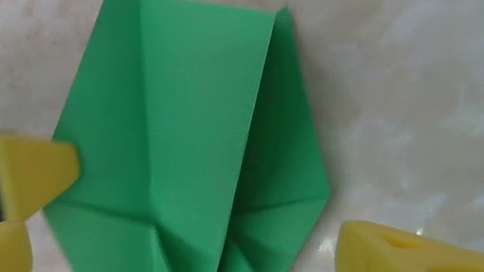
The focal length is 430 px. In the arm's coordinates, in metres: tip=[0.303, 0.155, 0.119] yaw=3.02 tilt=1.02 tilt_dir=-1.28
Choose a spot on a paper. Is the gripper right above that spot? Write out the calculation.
Paper: pixel (254, 174)
Spot straight below the gripper: (329, 259)
Error right in the image ≈ -0.026 m
Error up in the image ≈ 0.038 m
Image right, in the arm's axes = (cos(yaw), sin(yaw)) = (cos(3.02), sin(3.02)) = (-0.993, 0.121)
Image up, in the arm's axes = (-sin(yaw), cos(yaw)) = (-0.121, -0.993)
Move = error right × image right + error up × image up = -0.026 × (-0.993, 0.121) + 0.038 × (-0.121, -0.993) = (0.021, -0.041) m
Goal = tip + move = (0.303, 0.155) + (0.021, -0.041) = (0.324, 0.114) m
Length of the move = √(0.021² + (-0.041)²) = 0.046 m
Lined up (within 0.02 m)? 0.046 ≥ 0.02, so no
